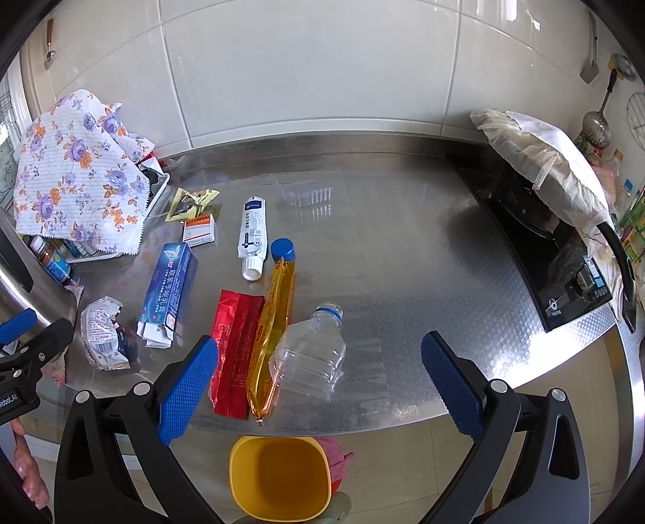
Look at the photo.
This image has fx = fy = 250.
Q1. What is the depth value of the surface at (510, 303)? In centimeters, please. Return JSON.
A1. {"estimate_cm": 27.7}

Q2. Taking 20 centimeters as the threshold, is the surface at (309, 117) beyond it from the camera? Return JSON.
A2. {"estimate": true}

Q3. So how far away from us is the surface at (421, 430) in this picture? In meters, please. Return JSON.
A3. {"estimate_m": 0.772}

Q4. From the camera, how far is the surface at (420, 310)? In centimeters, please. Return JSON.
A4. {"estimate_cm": 28.0}

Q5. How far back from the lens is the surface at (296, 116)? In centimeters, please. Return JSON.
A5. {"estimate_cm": 44.7}

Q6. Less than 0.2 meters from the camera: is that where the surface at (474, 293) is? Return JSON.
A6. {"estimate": false}

